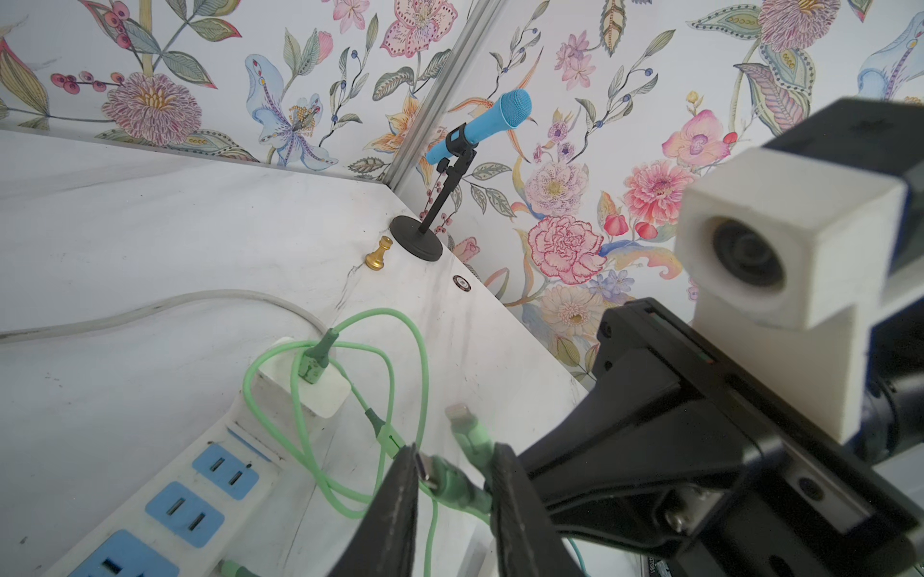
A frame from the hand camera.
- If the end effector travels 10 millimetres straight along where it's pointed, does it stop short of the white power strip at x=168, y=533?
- yes
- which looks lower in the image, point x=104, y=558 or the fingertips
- point x=104, y=558
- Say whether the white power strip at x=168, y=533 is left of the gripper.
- yes
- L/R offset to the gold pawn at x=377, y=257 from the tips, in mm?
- left by 117 millimetres
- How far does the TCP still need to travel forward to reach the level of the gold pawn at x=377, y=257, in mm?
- approx. 373 millimetres
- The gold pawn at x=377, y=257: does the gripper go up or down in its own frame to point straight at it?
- down
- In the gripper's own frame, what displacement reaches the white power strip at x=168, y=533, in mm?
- left by 138 millimetres; down by 83 millimetres; forward by 25 millimetres
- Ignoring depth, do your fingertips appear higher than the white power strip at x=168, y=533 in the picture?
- yes
